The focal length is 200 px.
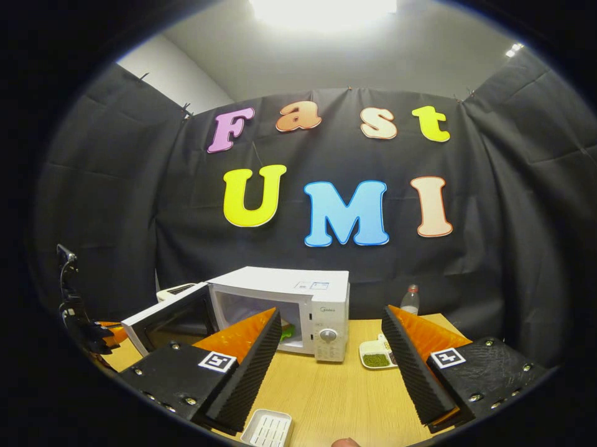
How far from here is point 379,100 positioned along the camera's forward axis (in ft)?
2.800

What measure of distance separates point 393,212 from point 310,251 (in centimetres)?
39.7

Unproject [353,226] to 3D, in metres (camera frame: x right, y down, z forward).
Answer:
(0.225, 0.013, 0.797)

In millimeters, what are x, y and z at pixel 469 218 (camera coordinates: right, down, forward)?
(748, -33, 644)

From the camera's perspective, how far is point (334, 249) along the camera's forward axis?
0.801 meters

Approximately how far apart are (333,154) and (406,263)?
639mm

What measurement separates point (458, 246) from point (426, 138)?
0.615 metres

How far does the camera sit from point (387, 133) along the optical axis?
0.815 m

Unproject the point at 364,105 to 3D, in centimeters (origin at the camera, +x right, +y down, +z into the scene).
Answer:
(33.0, -74.0, 86.9)

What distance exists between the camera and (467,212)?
653 mm

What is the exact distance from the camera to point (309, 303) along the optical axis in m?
0.449

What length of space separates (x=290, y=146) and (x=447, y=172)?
768 mm

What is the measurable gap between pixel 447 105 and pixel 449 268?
104.9 centimetres

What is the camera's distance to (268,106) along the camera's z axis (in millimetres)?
998

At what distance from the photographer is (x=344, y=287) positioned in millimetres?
504

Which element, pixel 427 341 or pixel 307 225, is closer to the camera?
pixel 427 341

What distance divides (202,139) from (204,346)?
125.7cm

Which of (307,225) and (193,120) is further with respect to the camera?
(193,120)

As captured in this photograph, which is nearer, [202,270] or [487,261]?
[487,261]

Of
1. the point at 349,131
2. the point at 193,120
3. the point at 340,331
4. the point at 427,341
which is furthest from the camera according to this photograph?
the point at 193,120

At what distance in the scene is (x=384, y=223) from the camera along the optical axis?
76.4 cm

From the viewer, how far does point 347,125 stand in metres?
0.869

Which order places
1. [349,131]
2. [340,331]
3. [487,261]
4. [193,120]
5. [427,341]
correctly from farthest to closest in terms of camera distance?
[193,120]
[349,131]
[487,261]
[340,331]
[427,341]
